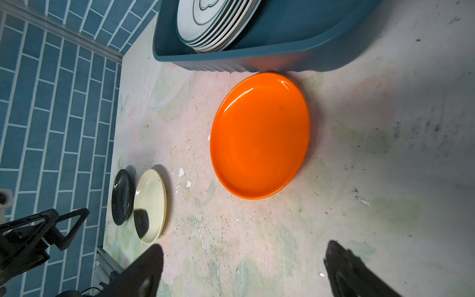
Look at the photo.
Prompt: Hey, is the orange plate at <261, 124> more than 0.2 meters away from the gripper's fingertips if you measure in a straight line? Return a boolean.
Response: False

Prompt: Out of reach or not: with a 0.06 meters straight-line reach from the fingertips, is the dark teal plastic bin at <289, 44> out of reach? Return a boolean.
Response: True

